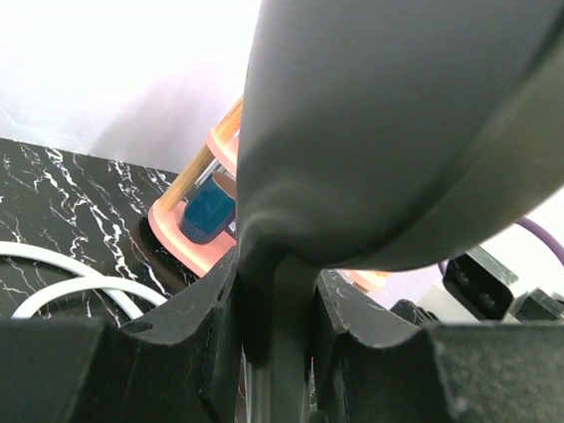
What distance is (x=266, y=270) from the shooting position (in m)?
0.092

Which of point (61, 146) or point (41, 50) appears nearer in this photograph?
point (41, 50)

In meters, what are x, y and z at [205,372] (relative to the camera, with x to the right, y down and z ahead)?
(-0.014, 0.029, 0.069)

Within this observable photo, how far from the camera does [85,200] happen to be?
589mm

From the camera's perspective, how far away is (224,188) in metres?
0.626

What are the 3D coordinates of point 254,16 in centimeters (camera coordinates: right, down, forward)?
(-5.2, -36.5, 71.9)

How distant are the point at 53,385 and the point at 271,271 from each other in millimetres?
61

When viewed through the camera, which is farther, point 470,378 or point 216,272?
point 216,272

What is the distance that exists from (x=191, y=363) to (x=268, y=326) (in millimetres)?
37

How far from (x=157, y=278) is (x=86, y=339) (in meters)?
0.568

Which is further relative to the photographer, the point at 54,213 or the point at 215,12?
the point at 215,12

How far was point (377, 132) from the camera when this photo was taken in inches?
2.43

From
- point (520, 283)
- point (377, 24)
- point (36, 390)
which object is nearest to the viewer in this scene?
point (36, 390)

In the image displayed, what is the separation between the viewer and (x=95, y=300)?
456mm

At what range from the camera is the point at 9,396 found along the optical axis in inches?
1.25

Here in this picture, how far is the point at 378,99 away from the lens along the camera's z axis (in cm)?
6.1

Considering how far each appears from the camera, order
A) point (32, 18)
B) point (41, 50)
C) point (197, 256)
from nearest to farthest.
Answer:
point (32, 18) < point (41, 50) < point (197, 256)

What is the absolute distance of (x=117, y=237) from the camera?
579mm

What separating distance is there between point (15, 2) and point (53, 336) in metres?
0.573

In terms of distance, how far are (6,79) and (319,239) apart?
60.1cm

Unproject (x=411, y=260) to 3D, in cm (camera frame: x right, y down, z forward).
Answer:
(2.2, 0.8, 6.5)

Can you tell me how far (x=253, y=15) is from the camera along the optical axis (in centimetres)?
71.5

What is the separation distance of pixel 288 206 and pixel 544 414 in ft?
0.191
